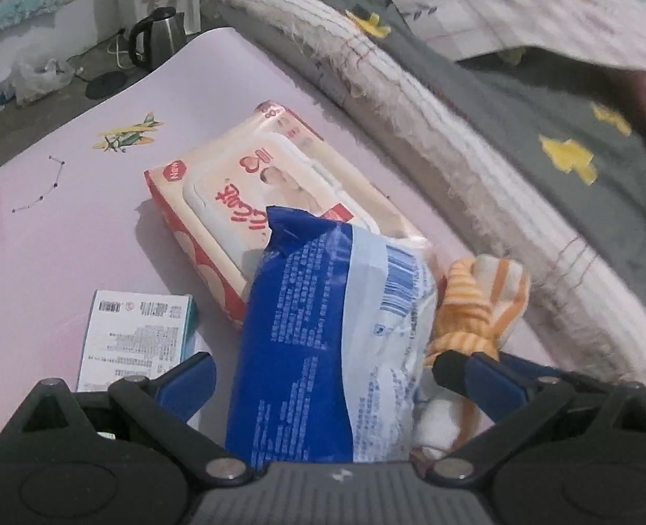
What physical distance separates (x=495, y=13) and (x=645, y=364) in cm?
41.5

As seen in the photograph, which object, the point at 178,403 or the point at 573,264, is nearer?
the point at 178,403

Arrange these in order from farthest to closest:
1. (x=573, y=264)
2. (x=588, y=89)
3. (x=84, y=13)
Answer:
(x=84, y=13)
(x=588, y=89)
(x=573, y=264)

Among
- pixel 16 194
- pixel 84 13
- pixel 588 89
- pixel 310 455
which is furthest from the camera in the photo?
pixel 84 13

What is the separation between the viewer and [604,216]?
11.01 inches

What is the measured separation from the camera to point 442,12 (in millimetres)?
375

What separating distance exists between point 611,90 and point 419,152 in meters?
0.420

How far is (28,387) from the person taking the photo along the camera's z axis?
0.198 meters

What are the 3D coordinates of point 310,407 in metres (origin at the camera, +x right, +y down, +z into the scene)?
(-0.005, 0.057, 0.146)

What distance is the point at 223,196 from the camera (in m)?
0.222

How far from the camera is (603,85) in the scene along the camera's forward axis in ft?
1.372

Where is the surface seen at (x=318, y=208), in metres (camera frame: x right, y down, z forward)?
(-0.003, -0.030, 0.218)

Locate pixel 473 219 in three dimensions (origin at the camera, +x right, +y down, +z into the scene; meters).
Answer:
(0.106, -0.031, 0.260)

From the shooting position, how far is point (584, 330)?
225 millimetres

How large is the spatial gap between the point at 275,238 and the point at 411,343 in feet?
0.257

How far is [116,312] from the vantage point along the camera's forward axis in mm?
214

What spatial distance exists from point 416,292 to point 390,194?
0.124 metres

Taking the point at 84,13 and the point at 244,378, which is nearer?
the point at 244,378

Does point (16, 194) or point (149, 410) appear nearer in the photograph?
point (149, 410)

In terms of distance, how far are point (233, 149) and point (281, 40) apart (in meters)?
0.184

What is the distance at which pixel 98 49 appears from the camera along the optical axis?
3.926ft

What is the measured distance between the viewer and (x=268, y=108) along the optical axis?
0.258 metres

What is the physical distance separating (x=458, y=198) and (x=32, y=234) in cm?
34.4
